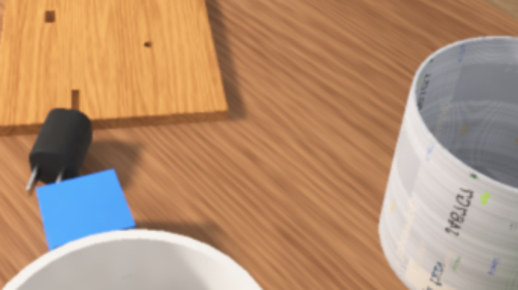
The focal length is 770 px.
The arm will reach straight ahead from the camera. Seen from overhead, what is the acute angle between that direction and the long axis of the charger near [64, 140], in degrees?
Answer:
3 degrees
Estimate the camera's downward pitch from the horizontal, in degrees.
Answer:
44 degrees
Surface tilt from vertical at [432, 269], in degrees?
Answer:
1 degree
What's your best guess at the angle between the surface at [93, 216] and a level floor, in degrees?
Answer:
0 degrees
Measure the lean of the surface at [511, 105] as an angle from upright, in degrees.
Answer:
1 degree
